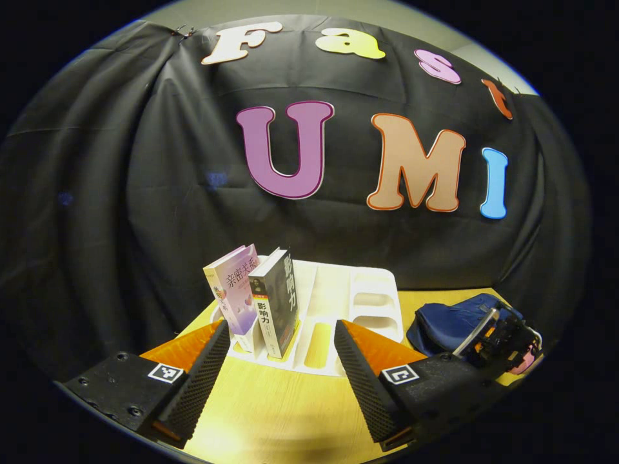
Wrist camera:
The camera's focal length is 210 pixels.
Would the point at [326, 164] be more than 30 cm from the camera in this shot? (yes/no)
yes
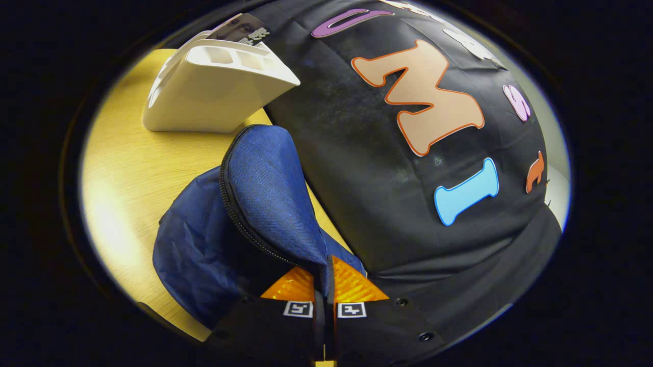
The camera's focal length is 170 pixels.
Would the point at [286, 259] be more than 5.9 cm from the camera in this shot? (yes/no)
yes
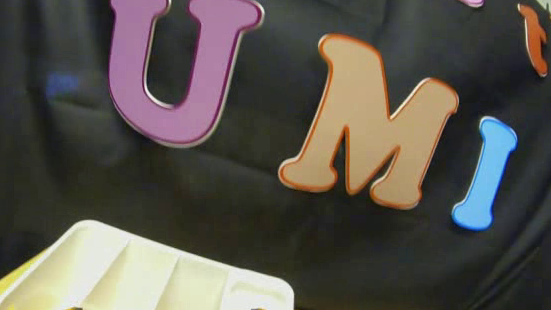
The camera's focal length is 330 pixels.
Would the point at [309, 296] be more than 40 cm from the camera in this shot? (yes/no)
yes
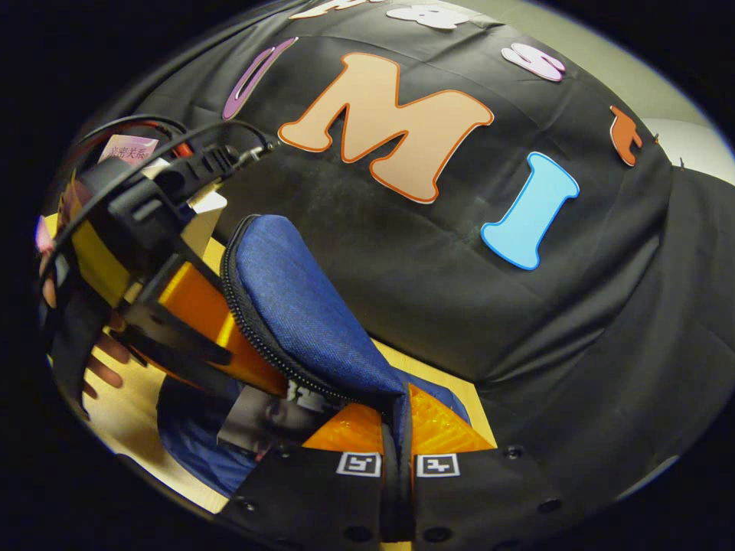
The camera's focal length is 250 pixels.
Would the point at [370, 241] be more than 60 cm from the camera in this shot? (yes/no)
no
